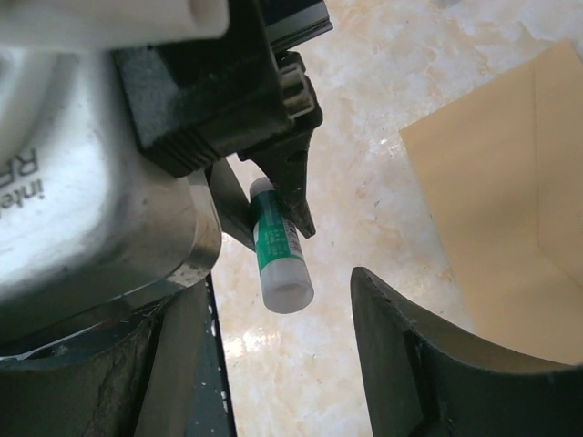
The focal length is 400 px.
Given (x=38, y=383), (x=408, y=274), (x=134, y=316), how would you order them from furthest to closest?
1. (x=408, y=274)
2. (x=134, y=316)
3. (x=38, y=383)

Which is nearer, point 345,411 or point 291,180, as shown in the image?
point 291,180

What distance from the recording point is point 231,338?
0.35 m

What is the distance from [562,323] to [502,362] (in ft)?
0.62

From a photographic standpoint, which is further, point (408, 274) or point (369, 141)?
point (369, 141)

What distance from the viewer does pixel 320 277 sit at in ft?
1.01

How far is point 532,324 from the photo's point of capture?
0.22 m

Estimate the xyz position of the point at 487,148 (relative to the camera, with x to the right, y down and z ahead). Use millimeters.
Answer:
(124, -44, 250)

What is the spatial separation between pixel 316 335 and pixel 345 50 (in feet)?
0.76

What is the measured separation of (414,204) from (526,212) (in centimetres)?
6.8

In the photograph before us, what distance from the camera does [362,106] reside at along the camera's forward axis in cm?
31.0

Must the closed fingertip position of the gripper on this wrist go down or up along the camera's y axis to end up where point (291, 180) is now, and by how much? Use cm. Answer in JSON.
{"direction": "up", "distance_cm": 3.5}

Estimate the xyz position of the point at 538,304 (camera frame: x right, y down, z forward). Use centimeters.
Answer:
(13.9, 4.8, 22.0)

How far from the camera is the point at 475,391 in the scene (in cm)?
5.3

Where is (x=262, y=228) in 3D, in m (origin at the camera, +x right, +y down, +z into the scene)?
(-0.012, 0.005, 0.170)

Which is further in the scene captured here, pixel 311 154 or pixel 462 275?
pixel 311 154

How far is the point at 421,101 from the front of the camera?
0.28 m

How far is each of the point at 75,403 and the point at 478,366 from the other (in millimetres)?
60

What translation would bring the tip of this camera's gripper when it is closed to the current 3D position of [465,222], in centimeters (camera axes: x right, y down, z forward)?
(11.6, -1.9, 10.1)

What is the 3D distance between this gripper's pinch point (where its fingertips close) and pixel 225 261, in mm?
228

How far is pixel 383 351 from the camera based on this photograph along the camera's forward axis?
10.0 cm

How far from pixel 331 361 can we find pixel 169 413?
8.15 inches

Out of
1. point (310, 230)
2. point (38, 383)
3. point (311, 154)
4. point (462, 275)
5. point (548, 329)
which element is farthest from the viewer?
point (311, 154)

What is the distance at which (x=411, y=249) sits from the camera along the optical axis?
269 mm

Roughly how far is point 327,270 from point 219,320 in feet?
0.40

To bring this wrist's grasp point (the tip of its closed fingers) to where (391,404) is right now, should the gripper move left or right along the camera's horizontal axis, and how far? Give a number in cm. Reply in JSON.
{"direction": "right", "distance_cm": 2.9}

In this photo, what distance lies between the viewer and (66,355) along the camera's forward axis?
0.223 feet
